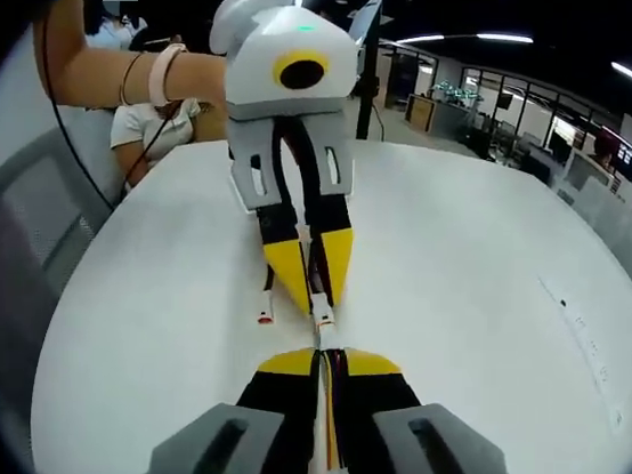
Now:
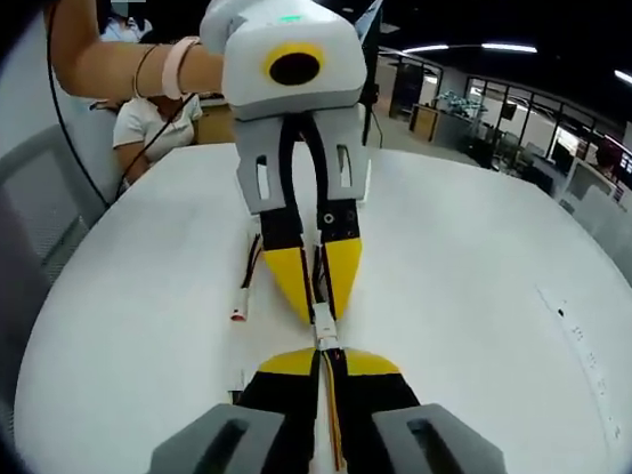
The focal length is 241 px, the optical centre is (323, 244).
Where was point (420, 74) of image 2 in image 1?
[415, 64]
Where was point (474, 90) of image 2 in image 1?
[469, 80]
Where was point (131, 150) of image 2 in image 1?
[132, 150]
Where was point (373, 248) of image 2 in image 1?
[381, 241]
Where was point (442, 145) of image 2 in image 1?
[438, 135]
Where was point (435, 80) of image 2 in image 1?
[430, 70]
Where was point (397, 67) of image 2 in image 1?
[392, 58]
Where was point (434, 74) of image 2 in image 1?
[429, 64]
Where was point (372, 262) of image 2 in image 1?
[380, 255]
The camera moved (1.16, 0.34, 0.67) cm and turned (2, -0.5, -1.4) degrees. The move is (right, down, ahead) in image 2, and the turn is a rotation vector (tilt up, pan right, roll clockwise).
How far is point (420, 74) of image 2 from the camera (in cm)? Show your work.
Match in image 1: (415, 64)
Lens distortion: too large to triangulate
Depth by eye ≈ 443.0 cm
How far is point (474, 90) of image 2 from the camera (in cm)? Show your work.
Match in image 1: (469, 80)
Lens distortion: too large to triangulate
Depth by eye ≈ 406.0 cm
